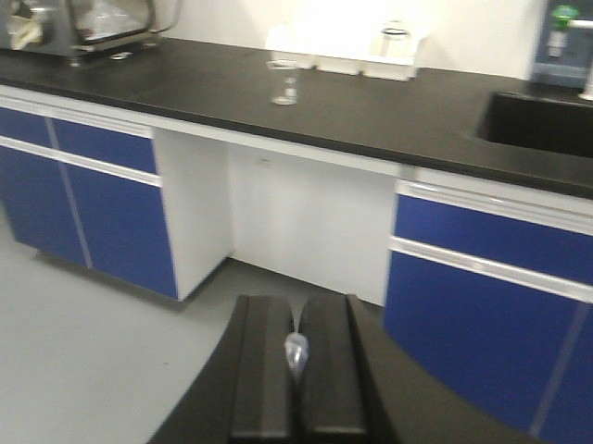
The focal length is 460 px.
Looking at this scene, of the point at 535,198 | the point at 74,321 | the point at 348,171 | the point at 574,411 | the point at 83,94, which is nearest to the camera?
the point at 535,198

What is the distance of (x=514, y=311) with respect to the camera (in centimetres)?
96.9

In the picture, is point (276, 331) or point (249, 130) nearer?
point (276, 331)

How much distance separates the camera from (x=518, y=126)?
1.27m

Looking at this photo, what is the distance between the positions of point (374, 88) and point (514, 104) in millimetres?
379

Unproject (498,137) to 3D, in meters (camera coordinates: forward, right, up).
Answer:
(1.300, 0.569, 0.204)

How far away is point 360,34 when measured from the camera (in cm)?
155.0

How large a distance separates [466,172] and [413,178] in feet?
0.35

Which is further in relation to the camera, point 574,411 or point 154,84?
point 154,84

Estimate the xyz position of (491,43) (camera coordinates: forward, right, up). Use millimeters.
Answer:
(1399, 592, 505)

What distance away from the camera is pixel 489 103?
3.958ft

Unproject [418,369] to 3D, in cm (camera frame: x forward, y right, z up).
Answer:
(8.5, 2.2, -3.0)

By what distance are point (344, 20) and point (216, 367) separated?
1619 mm

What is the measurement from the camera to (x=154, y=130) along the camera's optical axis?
1199 mm

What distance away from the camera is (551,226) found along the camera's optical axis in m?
0.86

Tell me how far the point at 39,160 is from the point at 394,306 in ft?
3.83

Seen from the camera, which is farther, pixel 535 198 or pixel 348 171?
pixel 348 171

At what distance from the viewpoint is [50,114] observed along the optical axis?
1324mm

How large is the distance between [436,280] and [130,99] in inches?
34.24

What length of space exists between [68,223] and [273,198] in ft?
2.28

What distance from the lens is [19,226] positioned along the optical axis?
168.2 cm

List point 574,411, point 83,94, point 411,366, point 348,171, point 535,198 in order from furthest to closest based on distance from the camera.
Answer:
point 348,171
point 83,94
point 574,411
point 535,198
point 411,366

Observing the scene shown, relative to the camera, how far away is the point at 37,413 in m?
1.19
